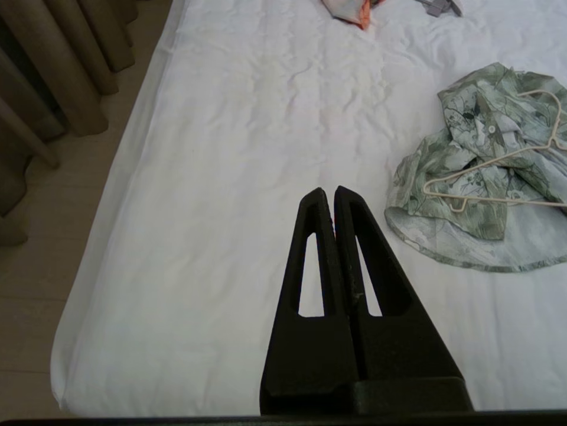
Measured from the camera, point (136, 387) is 46.5 cm away.
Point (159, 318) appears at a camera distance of 51.2 cm.
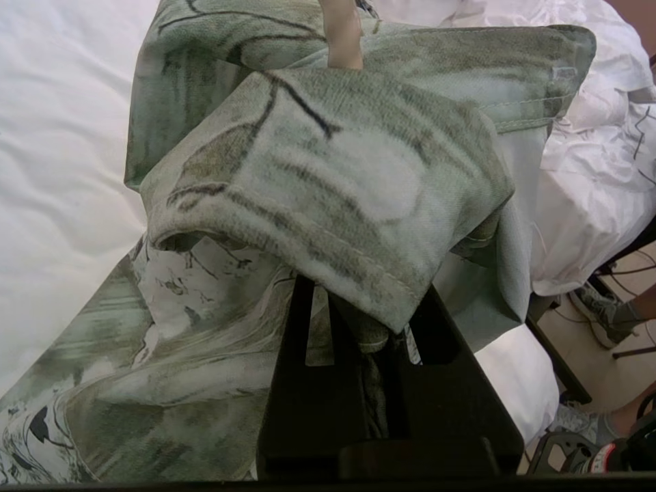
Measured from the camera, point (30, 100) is 39.9 cm away.
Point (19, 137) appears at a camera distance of 38.0 cm.
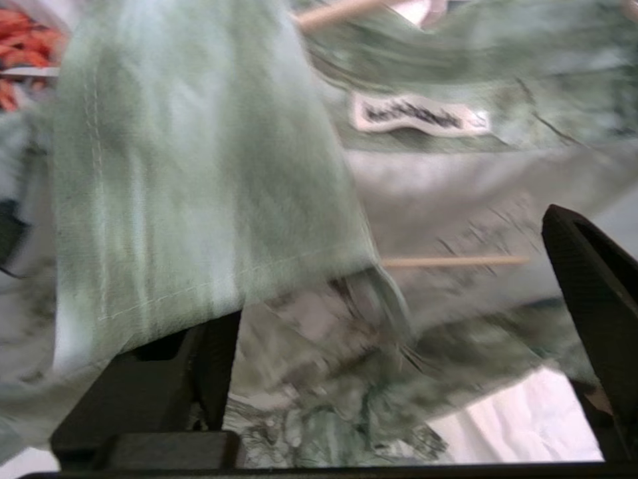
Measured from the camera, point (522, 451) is 59.9 cm away.
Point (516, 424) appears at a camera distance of 62.4 cm.
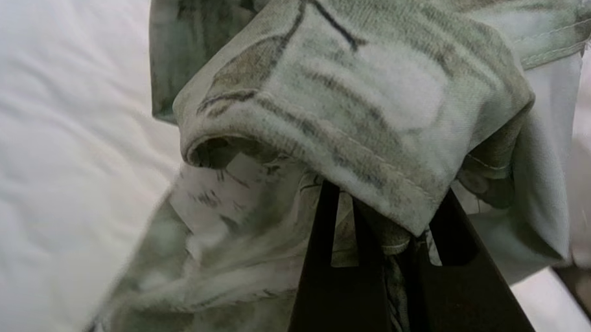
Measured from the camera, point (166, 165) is 42.9 cm away.
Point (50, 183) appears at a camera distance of 38.5 cm.
